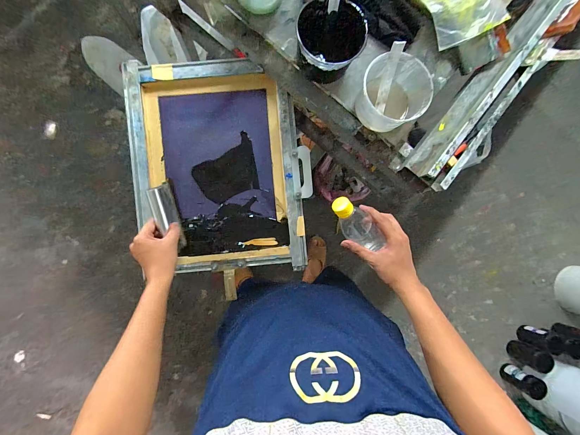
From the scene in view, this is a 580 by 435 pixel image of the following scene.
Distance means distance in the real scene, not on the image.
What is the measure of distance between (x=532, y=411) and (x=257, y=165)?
183.6 centimetres

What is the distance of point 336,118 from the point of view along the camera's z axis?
610mm

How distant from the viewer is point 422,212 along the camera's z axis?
1.43 meters

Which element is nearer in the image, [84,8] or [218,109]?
[218,109]

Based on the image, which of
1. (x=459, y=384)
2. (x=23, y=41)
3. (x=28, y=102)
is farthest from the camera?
(x=23, y=41)

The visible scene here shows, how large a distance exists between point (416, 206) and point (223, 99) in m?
1.18

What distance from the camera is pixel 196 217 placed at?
2.165ft

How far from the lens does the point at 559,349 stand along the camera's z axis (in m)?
1.37

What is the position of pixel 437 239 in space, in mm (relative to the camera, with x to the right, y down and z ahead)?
(817, 122, 1468)

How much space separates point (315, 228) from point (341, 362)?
3.615 ft

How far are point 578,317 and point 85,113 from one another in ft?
8.69

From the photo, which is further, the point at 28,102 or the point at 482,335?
the point at 482,335

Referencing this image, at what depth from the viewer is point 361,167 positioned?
0.68 metres

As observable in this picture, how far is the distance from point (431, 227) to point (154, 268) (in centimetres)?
141.5

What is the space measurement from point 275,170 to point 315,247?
2.547 feet

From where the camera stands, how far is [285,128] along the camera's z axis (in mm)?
643

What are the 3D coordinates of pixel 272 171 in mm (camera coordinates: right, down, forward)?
(-44, -118, 668)

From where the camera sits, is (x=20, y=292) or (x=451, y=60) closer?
(x=451, y=60)

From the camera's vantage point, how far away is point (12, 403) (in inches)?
49.89

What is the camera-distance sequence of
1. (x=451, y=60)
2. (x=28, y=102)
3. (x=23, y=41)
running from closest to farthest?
(x=451, y=60), (x=28, y=102), (x=23, y=41)

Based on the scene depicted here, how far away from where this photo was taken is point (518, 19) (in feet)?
2.04

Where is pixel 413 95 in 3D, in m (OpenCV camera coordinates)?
(0.250, -0.247, 0.534)

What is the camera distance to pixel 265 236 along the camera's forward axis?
2.207 feet
